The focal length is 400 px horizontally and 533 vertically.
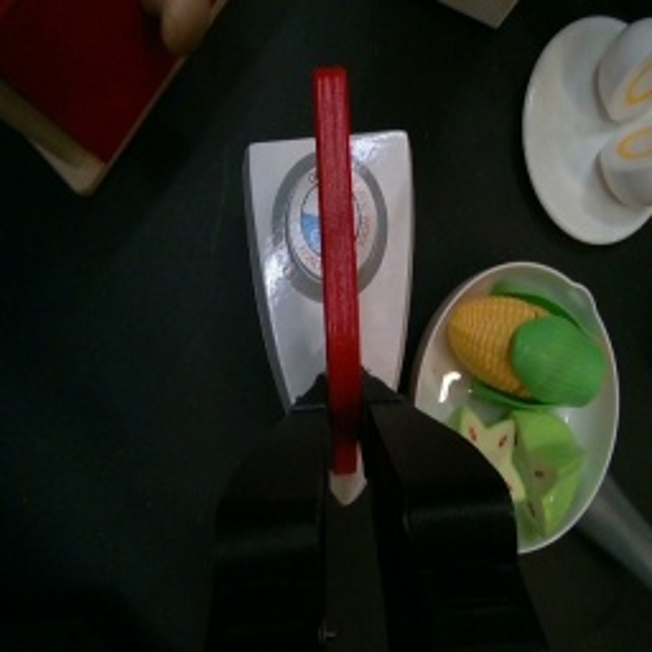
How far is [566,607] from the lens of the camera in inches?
10.46

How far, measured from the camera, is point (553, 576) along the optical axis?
0.265 m
